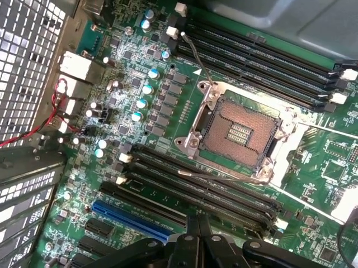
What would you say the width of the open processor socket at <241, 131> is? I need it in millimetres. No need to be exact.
87
